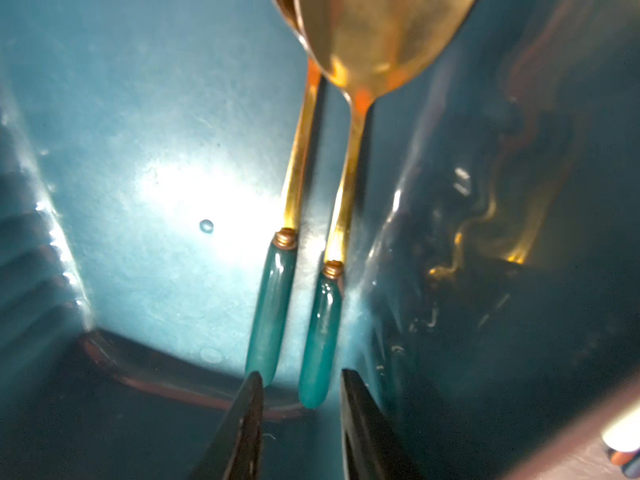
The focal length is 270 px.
Question: depth from camera for the surface at [379, 225]
Measure in centimetres. Roughly is fine.
Answer: 10

Question: Estimate the real-world distance between the surface at [379, 225] and the surface at [285, 168]. Measure in centimetres. Roughly is fine.
Answer: 4

Question: Work out how far the surface at [400, 194] is from the camera's viewpoint. Measure in centimetres. Roughly is fine.
Answer: 9

